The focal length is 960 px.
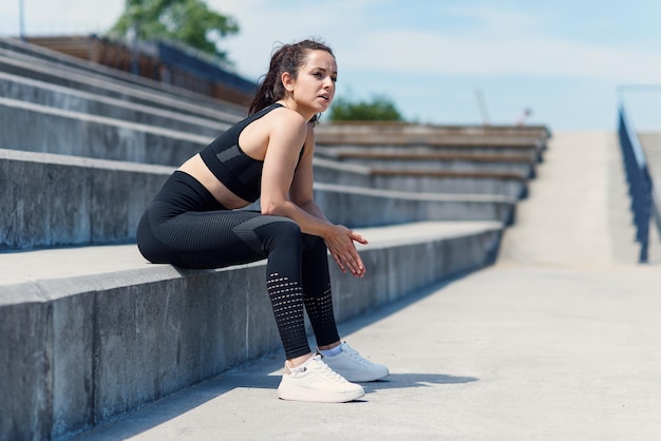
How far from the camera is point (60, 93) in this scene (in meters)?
7.46

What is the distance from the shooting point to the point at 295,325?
346cm

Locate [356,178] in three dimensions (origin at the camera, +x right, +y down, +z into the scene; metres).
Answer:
(0.35, -0.56, 12.95)

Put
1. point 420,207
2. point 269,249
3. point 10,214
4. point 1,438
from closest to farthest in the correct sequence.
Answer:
point 1,438
point 269,249
point 10,214
point 420,207

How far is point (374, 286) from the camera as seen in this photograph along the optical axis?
6.52m

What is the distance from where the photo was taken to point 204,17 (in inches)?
2616

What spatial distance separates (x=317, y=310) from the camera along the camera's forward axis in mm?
3762

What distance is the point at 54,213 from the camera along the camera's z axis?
463 centimetres

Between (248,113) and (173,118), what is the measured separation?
5.35 meters

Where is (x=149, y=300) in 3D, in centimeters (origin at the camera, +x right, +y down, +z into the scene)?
(-62, 27, 327)

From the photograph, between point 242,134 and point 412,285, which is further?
point 412,285

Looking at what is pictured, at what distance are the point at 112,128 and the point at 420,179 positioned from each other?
822 cm

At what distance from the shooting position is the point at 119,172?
527 centimetres

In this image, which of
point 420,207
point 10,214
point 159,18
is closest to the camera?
point 10,214

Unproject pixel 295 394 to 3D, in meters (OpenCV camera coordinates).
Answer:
(-0.13, 0.62, 3.41)

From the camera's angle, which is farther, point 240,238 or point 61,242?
point 61,242

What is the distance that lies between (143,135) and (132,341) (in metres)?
4.09

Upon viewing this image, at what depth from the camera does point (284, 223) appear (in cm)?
347

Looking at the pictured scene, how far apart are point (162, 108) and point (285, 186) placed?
7592 mm

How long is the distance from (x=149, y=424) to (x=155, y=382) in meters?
0.35

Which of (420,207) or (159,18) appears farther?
(159,18)

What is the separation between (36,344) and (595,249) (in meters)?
9.59

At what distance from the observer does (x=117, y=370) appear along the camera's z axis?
305cm
